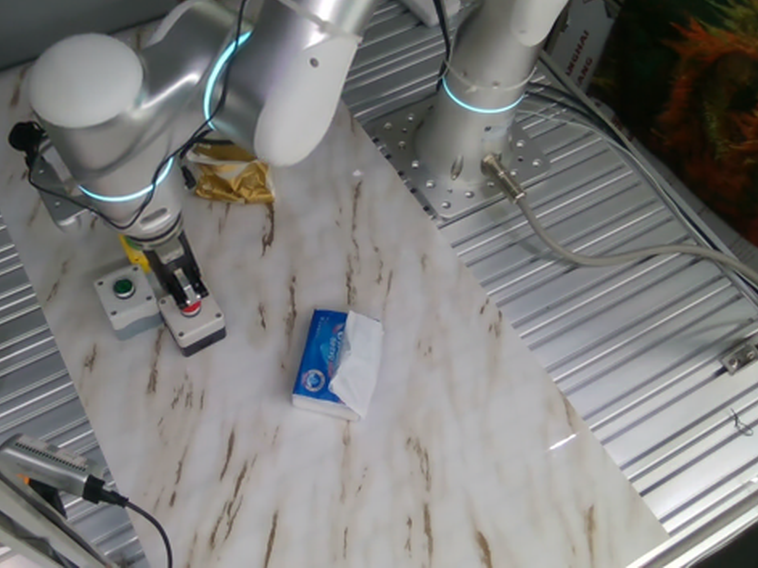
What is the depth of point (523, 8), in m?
0.907
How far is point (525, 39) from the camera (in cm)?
97.0
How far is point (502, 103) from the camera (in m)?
1.082
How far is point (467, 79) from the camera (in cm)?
105.4
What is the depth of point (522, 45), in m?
0.981
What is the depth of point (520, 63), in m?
1.014
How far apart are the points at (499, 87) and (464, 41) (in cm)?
8.5
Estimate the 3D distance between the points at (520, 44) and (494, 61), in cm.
4.2
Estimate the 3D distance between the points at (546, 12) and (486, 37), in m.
0.082
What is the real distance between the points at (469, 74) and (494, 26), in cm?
9.2
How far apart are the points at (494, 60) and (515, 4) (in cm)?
10.6
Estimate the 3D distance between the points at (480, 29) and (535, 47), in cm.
8.1
